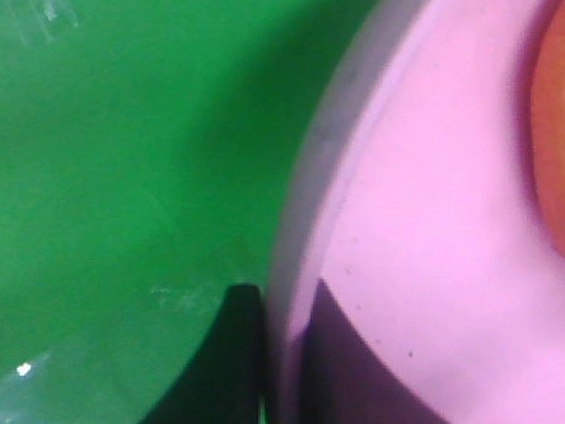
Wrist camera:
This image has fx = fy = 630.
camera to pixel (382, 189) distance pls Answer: Around 12.2 centimetres.
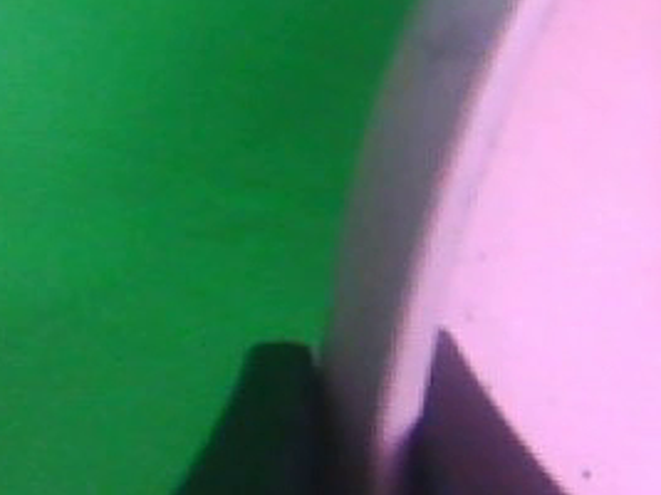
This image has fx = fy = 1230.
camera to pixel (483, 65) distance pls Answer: Around 8.7 centimetres.
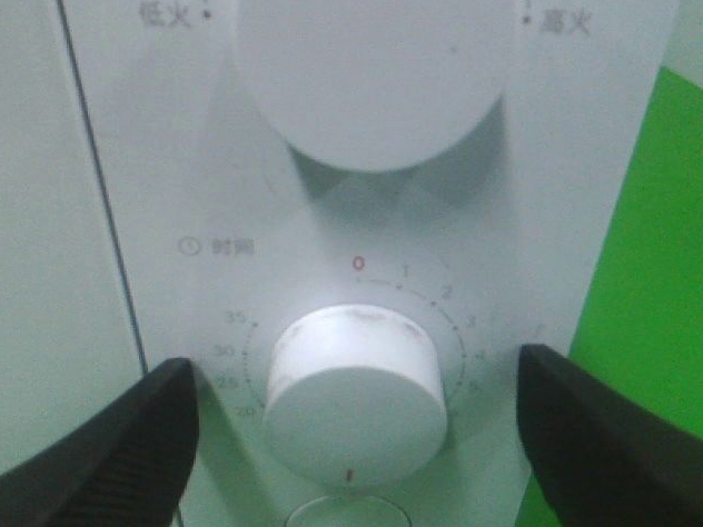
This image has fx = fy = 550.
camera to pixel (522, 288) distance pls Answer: Around 11.3 centimetres.
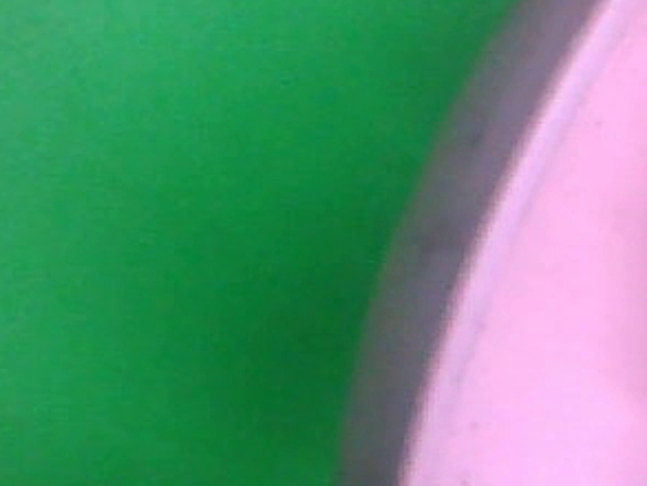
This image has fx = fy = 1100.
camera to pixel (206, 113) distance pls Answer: Around 22.3 centimetres.
